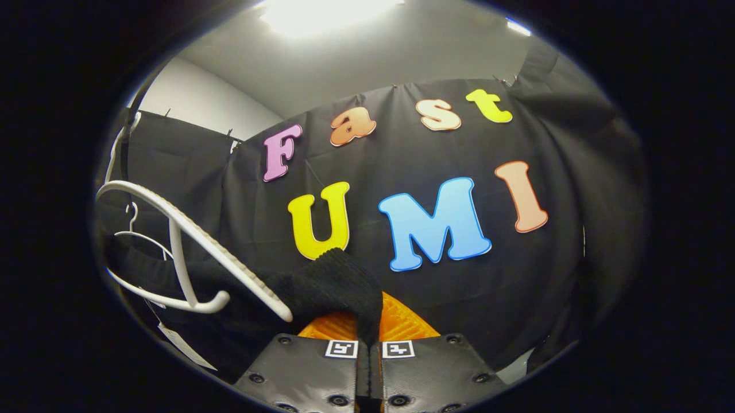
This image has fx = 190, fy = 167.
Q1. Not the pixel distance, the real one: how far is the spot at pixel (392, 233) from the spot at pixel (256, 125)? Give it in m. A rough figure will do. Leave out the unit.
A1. 2.60

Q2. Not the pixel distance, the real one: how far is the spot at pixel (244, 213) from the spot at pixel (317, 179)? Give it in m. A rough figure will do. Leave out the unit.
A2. 0.49

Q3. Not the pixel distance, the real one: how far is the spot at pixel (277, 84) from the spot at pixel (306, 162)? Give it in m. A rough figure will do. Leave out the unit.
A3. 1.83

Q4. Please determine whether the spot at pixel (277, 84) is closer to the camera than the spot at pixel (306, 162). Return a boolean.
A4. False

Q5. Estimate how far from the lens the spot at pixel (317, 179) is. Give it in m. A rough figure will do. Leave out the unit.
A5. 0.74

